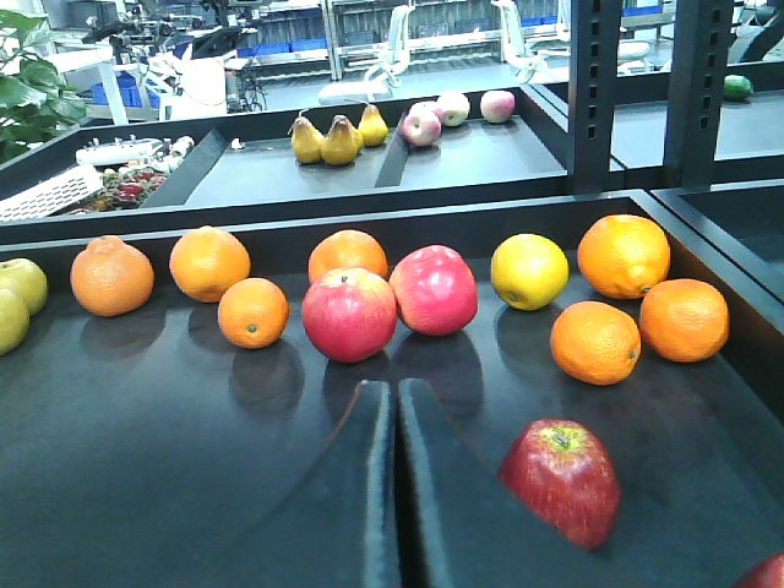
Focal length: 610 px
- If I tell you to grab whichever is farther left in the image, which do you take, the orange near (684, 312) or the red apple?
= the red apple
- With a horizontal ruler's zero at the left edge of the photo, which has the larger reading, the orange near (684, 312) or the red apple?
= the orange
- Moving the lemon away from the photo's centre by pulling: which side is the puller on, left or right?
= right
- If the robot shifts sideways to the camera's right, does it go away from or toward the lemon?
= toward
